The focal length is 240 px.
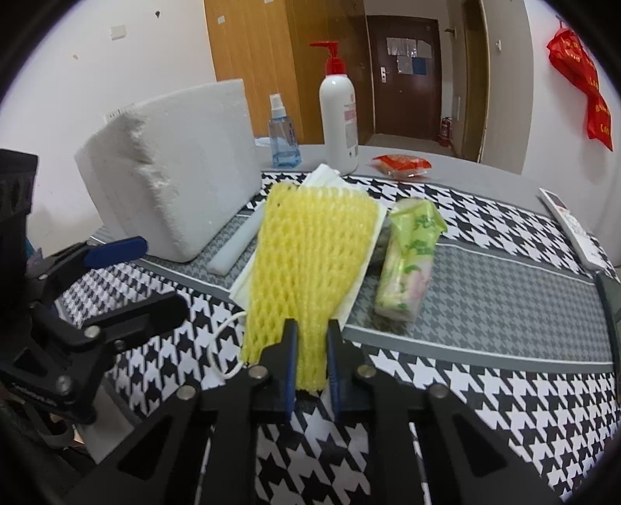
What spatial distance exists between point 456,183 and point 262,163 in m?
0.334

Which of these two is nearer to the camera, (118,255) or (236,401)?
(236,401)

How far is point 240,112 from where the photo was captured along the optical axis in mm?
235

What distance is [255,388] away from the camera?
0.232 ft

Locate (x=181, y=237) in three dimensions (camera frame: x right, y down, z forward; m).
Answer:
(-0.121, -0.025, 0.200)

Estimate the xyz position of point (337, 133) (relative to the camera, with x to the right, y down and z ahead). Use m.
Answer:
(0.034, -0.170, 0.276)

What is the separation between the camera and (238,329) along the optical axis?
0.522ft

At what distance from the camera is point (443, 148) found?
262.7 cm

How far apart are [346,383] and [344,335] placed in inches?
2.87

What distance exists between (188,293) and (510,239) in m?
0.328

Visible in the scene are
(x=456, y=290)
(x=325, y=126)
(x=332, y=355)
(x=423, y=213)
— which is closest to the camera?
(x=332, y=355)

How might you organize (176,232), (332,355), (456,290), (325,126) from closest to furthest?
(332,355)
(456,290)
(176,232)
(325,126)

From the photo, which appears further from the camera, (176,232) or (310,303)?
(176,232)

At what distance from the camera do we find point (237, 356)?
0.143 m

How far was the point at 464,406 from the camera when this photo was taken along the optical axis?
5.3cm

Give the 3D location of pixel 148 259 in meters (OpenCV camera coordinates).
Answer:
(-0.194, -0.005, 0.237)

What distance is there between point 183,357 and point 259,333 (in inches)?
2.78

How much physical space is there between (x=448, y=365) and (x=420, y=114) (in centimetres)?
381.4

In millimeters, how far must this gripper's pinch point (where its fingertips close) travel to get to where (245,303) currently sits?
44

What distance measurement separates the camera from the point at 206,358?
14.3 centimetres

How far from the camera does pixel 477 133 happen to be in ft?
5.778

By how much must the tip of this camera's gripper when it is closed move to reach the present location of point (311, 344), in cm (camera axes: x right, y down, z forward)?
(-0.1, 0.2, -1.8)

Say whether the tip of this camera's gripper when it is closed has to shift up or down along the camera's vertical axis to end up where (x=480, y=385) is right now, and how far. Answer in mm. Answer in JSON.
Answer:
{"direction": "down", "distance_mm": 37}

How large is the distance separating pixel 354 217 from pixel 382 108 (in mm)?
3806

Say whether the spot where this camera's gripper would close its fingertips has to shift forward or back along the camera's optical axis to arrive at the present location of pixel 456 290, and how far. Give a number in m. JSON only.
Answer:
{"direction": "forward", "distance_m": 0.028}

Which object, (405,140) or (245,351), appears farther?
(405,140)

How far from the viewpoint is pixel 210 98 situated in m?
0.184
